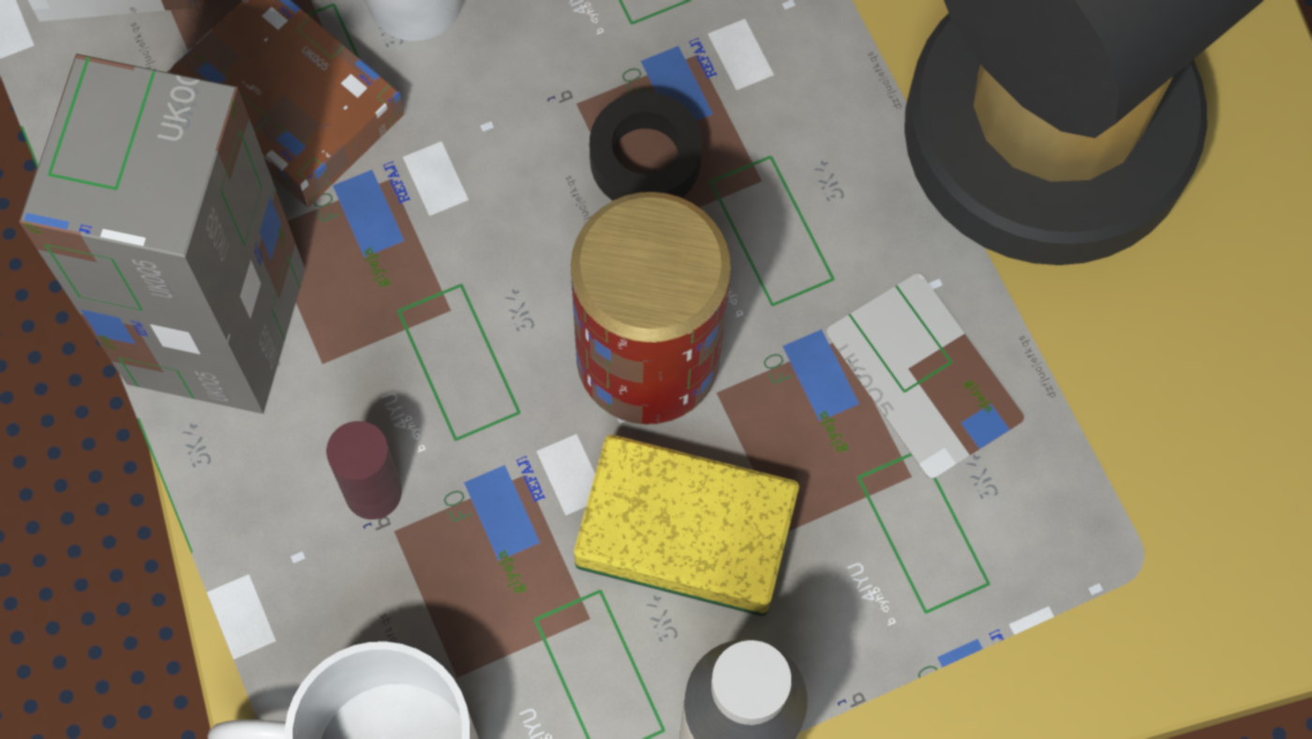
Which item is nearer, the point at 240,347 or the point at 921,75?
the point at 240,347

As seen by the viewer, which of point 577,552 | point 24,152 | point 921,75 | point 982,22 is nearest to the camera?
point 982,22

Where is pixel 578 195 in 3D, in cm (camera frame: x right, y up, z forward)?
(-3.7, 8.2, 107.4)

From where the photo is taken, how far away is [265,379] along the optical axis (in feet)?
3.366

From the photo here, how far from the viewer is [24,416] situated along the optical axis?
72.85 inches

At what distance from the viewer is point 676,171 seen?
105.8 cm

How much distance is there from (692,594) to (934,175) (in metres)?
0.224

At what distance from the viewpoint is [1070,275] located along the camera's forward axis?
1064 mm

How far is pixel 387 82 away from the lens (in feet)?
3.488

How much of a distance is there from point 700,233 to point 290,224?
9.09 inches

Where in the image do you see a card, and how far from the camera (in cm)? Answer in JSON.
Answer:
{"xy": [925, 375], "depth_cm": 104.6}

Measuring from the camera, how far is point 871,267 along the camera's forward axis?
106.4 centimetres

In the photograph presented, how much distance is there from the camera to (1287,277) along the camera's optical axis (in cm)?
106.5

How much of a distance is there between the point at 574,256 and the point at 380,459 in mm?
122

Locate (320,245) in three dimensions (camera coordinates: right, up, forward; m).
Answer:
(-0.157, 0.058, 1.064)

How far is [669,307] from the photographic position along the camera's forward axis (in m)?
0.926

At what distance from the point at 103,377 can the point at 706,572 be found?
39.28 inches

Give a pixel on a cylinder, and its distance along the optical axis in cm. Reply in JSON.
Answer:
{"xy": [365, 470], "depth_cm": 96.1}

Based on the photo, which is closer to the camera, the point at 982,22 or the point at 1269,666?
the point at 982,22
